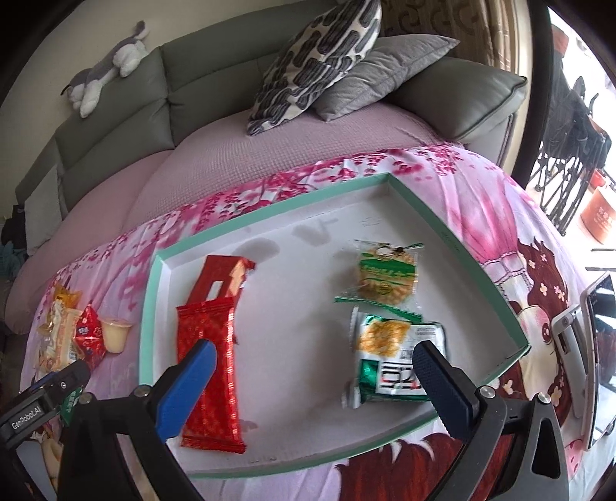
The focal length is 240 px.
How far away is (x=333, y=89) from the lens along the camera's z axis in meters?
0.39

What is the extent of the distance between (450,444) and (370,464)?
59mm

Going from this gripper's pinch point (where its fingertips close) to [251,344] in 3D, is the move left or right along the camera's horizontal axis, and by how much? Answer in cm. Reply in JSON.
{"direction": "left", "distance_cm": 5.1}

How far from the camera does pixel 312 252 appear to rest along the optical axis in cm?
23.3

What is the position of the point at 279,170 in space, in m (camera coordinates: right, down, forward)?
(-0.053, -0.165, 0.358)

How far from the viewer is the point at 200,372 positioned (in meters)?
0.09

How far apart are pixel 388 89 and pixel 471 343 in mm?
526

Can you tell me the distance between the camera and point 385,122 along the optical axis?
0.40 meters

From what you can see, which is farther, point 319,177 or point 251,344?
point 319,177

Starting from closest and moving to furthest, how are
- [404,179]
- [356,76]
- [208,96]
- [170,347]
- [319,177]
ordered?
[170,347], [404,179], [319,177], [356,76], [208,96]

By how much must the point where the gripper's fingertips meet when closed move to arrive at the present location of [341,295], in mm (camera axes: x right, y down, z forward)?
(23, -17, 66)

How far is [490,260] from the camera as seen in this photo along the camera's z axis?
0.19 meters

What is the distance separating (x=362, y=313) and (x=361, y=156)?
0.28 meters

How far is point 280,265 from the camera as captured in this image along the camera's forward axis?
23.0 centimetres

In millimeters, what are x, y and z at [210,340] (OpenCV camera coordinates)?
(-77, 52, 162)

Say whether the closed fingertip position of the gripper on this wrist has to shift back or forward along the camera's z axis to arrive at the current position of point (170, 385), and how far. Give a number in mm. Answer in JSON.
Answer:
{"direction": "back", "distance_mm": 62}

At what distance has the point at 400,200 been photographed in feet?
0.81

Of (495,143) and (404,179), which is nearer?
(404,179)

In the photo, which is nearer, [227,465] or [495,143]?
[227,465]

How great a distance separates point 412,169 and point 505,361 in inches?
10.47

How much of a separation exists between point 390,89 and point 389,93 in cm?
6.1

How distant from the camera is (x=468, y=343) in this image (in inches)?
5.90

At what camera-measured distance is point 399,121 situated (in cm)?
40.2

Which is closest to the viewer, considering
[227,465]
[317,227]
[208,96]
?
[227,465]

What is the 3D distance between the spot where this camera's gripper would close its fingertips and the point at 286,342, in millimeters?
60

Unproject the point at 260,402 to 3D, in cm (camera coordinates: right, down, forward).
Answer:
(-3.9, 9.8, 15.4)

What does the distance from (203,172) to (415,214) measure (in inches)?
15.18
